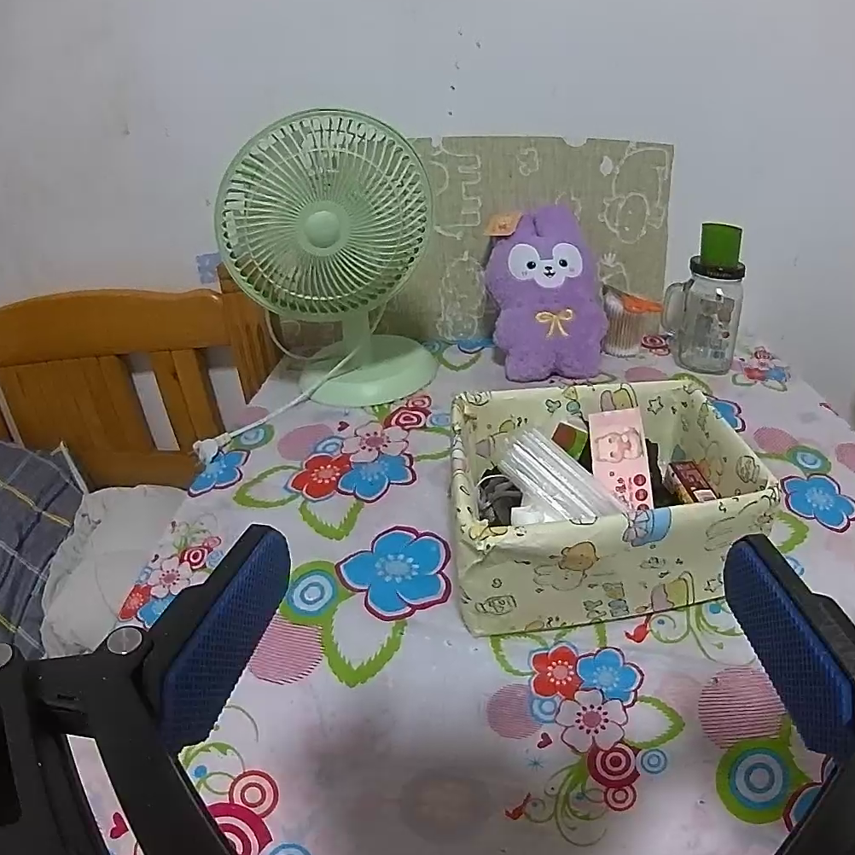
> Counting items across the picture from one side, which side, right or left, should you count from for the green desk fan near 324,205 to be counted after the green lid near 718,235?
Right
> With the origin at the green desk fan near 324,205 and x increasing to the left in the image, is the green lid near 718,235's x coordinate positive or negative?
Negative
